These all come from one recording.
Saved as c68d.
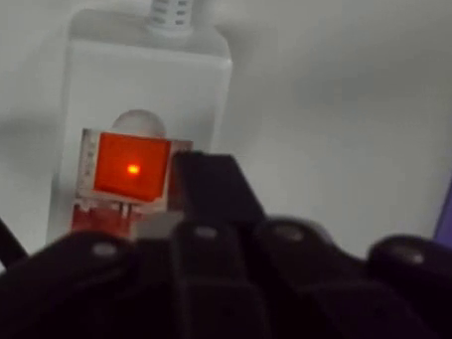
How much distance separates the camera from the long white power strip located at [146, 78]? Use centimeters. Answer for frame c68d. 20.9 cm
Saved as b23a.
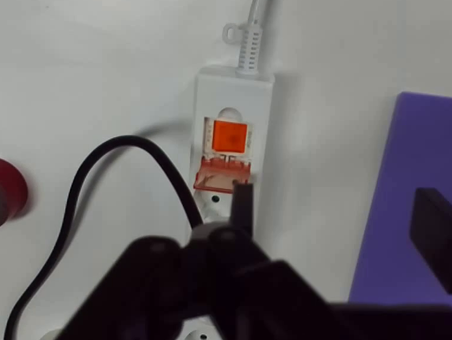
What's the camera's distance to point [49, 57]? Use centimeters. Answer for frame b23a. 31.1 cm
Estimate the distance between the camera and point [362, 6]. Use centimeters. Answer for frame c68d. 25.0 cm
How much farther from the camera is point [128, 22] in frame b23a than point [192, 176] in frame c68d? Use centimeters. 13.8 cm
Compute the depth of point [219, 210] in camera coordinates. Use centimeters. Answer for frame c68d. 14.2 cm
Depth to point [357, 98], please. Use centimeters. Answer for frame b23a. 29.2 cm
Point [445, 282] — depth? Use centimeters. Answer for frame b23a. 13.5 cm
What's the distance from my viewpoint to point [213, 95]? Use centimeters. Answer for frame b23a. 26.4 cm
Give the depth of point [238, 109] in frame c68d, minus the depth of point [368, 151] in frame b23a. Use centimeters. -4.5 cm
